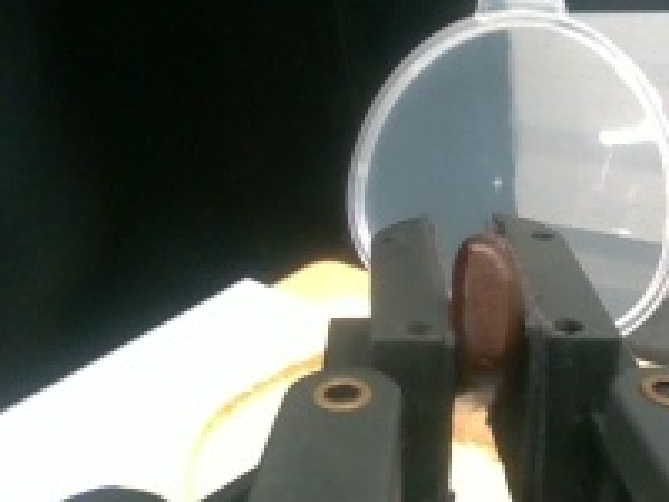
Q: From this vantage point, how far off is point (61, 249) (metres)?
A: 1.27
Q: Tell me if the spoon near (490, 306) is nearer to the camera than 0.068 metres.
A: no
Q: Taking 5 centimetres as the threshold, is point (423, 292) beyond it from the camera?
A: yes
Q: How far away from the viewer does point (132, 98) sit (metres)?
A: 1.29
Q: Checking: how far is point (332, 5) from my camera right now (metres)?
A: 1.45
